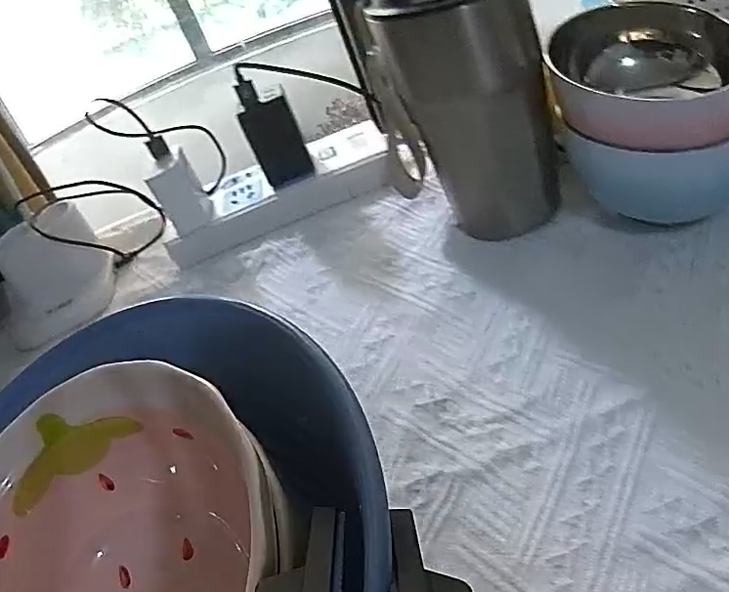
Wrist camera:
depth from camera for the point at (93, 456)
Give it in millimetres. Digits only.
167
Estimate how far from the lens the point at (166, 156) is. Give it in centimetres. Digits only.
42.8
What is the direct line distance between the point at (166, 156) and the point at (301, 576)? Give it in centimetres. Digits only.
39.3
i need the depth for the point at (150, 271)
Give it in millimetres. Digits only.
468
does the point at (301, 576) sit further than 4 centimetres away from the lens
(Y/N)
Y
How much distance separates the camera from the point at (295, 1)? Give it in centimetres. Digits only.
179.3
